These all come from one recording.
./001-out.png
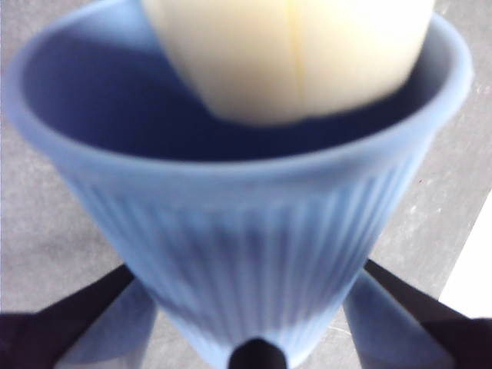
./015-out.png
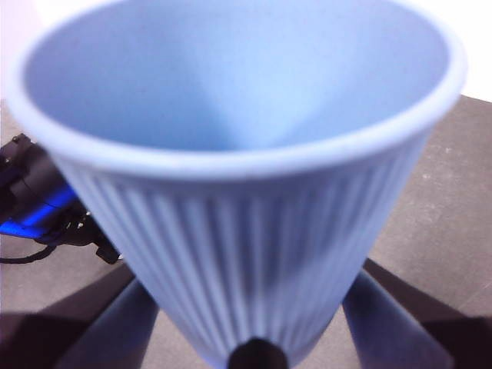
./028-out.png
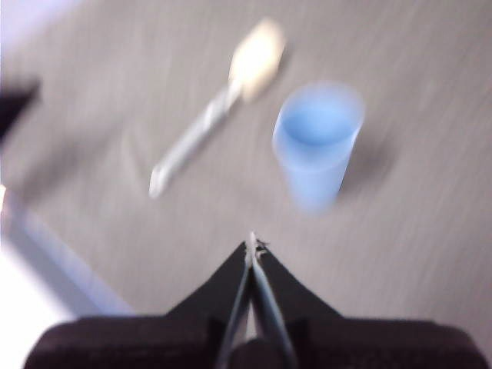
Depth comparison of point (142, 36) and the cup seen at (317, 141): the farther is point (142, 36).
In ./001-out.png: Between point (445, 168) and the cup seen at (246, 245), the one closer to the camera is the cup seen at (246, 245).
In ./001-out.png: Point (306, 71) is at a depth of 102 millimeters.
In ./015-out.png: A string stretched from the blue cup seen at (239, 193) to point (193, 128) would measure 71 millimeters.
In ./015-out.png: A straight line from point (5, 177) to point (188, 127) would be 289 millimeters long.
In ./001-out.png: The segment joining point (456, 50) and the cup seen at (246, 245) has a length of 55 millimeters.
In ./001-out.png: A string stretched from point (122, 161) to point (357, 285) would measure 76 millimeters.
